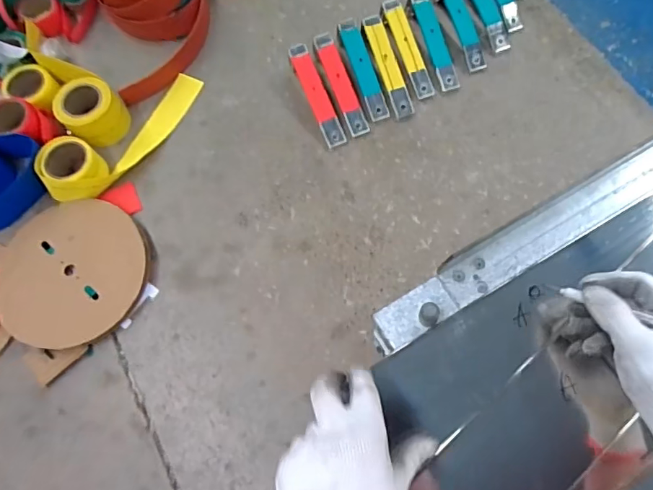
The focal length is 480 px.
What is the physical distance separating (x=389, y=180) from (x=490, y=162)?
1.081 ft

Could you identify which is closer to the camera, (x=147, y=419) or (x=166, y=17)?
(x=147, y=419)

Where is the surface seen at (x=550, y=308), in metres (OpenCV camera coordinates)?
(0.237, 0.067, 0.486)

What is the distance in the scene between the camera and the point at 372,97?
5.253 ft

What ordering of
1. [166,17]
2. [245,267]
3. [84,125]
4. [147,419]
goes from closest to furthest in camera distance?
[147,419], [245,267], [84,125], [166,17]

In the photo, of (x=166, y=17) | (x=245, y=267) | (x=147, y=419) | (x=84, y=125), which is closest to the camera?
(x=147, y=419)

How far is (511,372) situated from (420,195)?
1.11 metres

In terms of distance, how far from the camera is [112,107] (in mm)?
1633

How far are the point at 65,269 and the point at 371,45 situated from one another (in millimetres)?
1197

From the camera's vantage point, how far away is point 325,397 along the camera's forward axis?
1.234 feet

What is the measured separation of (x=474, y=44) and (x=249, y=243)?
1.03 meters

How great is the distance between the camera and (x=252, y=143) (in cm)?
162.3

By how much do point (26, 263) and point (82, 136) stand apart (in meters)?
0.43

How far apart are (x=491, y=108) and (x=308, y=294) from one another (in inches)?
34.80

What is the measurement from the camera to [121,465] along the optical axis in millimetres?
1315

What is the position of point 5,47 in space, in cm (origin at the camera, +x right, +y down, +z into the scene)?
(-115.1, -71.3, 182.9)

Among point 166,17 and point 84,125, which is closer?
point 84,125

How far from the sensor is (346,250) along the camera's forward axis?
1.46 meters

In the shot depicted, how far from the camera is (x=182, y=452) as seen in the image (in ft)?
4.19

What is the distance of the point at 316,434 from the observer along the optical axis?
359 millimetres

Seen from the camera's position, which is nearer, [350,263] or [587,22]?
[350,263]

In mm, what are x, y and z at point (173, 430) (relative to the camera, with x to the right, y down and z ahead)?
(-400, 490, 1297)

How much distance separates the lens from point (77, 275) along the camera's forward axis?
1.46 meters
